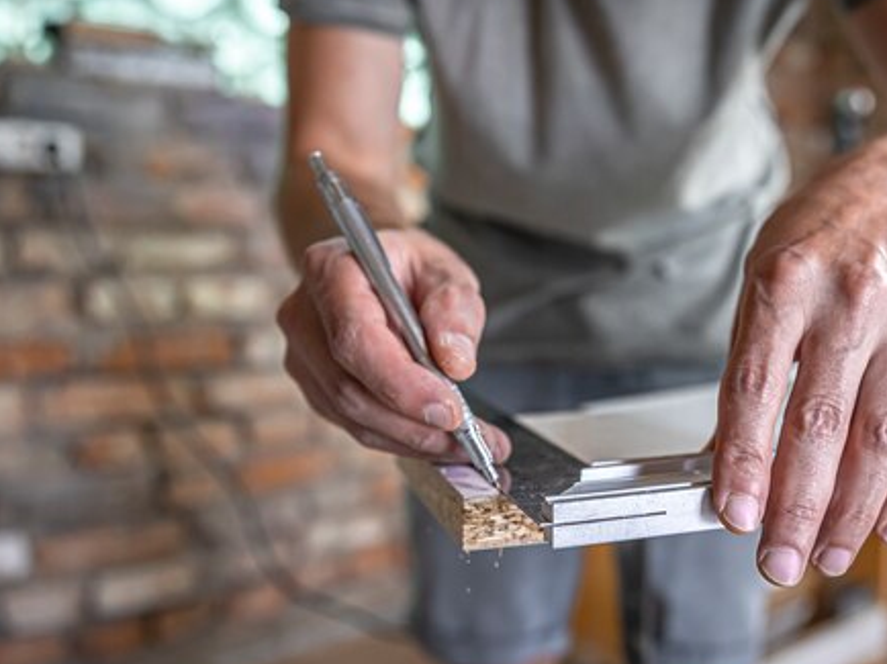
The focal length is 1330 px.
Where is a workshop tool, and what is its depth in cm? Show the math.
Location: (395, 299)
Edges: (313, 152), (497, 487)
Span in the image = √((497 − 313)² + (487 − 152)²) = 382 px
Actual span ≈ 13.7 cm
Depth = focal length × actual span ÷ span in the image = 1330 × 13.7 ÷ 382 = 47.7 cm
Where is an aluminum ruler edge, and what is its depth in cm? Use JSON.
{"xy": [677, 489], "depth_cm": 41.9}
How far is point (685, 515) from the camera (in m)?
0.42
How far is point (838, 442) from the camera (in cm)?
42.4
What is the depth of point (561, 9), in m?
0.68
